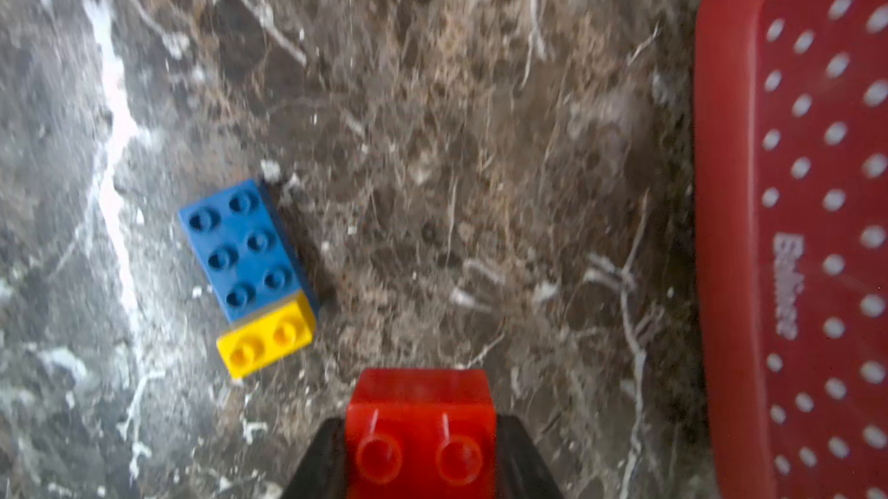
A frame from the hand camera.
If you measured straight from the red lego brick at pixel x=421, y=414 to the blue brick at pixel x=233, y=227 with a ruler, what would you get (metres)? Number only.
0.117
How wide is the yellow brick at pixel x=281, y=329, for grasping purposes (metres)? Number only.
0.018
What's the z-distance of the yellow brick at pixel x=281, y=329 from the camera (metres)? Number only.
0.151
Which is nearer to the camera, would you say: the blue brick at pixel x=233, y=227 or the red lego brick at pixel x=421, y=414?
red lego brick
